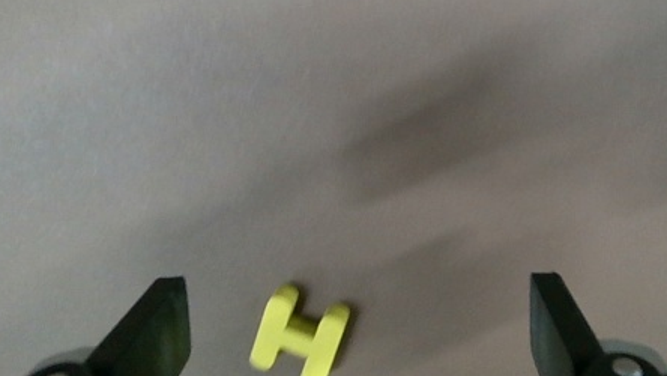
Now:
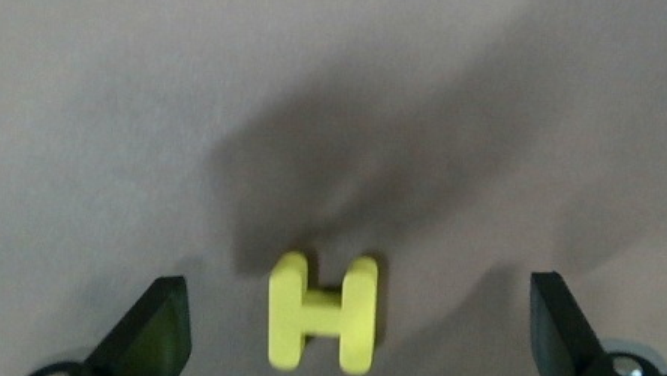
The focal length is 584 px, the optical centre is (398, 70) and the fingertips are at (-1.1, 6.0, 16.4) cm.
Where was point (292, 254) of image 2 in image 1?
[287, 287]
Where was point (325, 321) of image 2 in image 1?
[300, 344]
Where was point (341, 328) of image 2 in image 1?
[311, 352]
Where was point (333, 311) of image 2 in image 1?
[308, 338]
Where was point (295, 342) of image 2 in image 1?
[274, 352]
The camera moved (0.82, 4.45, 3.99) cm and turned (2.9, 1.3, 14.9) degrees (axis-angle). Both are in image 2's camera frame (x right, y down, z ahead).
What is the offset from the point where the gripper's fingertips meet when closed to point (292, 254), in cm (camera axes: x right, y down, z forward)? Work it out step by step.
In image 1: (287, 287)
Lens distortion: small
With the camera's turn undone = (287, 287) rotated by (-2.9, -1.3, -14.9) degrees = (336, 346)
Parallax in y = 346 - 254 = 92 px
Pixels from centre = 346 - 70 = 276 px
Depth = (focal length * move down - pixels from centre * move ahead) / parallax = (584 * 4.45 - 276 * 3.99) / 92 = (2598.8 - 1101.24) / 92 = 1497.56 / 92 = 16.3 cm
Right of the camera = (x - centre x) * depth / focal length = (292 - 398) * 16.3 / 584 = -3.0 cm
Down from the camera = (y - centre y) * depth / focal length = (254 - 70) * 16.3 / 584 = 5.1 cm
From the fingertips = (right, down, depth) - fingertips = (-3.0, 5.1, 16.3) - (-1.1, 6.0, 16.4) = (-1.9, -0.9, -0.1) cm
If I closed now, would that point be between the fingertips? yes
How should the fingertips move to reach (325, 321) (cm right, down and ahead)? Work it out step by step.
In image 1: (300, 344)
Lens distortion: small
With the camera's turn undone = (300, 344) rotated by (-2.9, -1.3, -14.9) degrees = (364, 400)
Parallax in y = 400 - 321 = 79 px
Pixels from centre = 400 - 70 = 330 px
Depth = (focal length * move down - pixels from centre * move ahead) / parallax = (584 * 4.45 - 330 * 3.99) / 79 = (2598.8 - 1316.7) / 79 = 1282.1 / 79 = 16.2 cm
Right of the camera = (x - centre x) * depth / focal length = (325 - 398) * 16.2 / 584 = -2.0 cm
Down from the camera = (y - centre y) * depth / focal length = (321 - 70) * 16.2 / 584 = 7.0 cm
From the fingertips = (right, down, depth) - fingertips = (-2.0, 7.0, 16.2) - (-1.1, 6.0, 16.4) = (-0.9, 1.0, -0.2) cm
If I closed now, would that point be between the fingertips? yes
